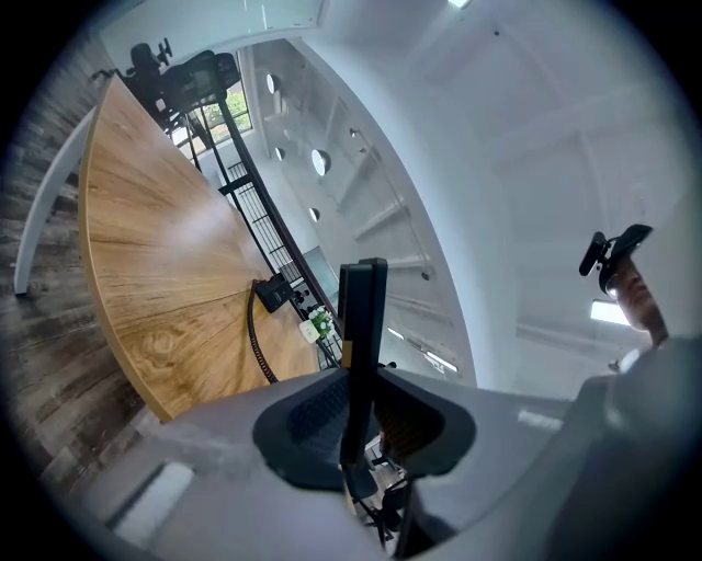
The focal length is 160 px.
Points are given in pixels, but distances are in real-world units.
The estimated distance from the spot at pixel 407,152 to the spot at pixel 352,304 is 1.90 m.
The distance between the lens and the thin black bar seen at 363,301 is 0.10 m.
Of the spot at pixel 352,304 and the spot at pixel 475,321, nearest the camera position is the spot at pixel 352,304.
